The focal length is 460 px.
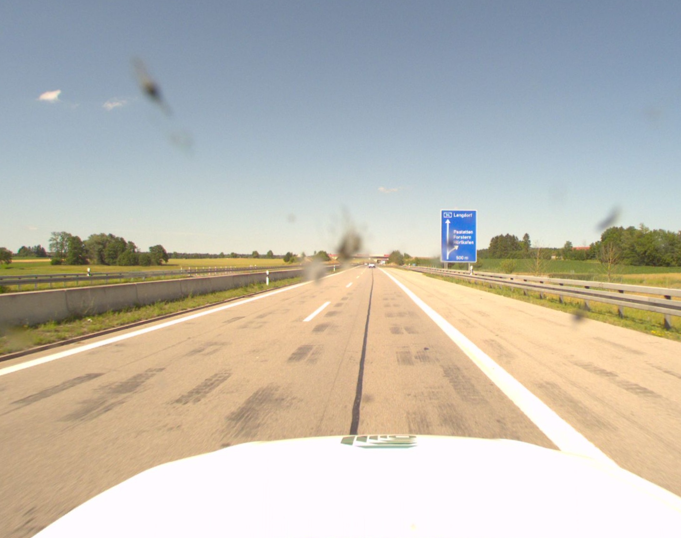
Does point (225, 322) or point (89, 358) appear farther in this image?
point (225, 322)

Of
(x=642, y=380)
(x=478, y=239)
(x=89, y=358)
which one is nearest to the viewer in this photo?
(x=642, y=380)

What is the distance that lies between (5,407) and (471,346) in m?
6.75

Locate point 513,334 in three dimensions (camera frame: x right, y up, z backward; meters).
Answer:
(3.62, -1.35, -9.39)

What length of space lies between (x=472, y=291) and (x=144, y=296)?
15.2 m

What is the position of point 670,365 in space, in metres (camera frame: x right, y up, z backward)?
(4.77, -1.38, -6.37)

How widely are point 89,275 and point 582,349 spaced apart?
35.9 m

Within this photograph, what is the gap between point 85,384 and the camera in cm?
646

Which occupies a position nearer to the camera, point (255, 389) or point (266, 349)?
point (255, 389)

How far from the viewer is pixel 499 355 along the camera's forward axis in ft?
24.4

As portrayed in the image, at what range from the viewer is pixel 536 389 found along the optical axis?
550cm

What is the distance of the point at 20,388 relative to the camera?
21.0 ft

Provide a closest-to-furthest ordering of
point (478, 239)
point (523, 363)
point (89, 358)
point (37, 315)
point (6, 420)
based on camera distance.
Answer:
point (6, 420)
point (523, 363)
point (89, 358)
point (37, 315)
point (478, 239)

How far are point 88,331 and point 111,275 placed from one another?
97.6 feet

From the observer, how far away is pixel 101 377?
6777 mm

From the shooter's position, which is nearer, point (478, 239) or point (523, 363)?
point (523, 363)

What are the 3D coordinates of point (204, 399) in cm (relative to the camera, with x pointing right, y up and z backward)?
(-155, -149, -552)

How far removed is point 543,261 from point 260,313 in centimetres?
5333

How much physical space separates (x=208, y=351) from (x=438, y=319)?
6496 mm

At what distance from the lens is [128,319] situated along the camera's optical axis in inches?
521

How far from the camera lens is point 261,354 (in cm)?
813

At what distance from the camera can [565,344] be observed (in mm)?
8262

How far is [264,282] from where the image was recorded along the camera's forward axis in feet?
108
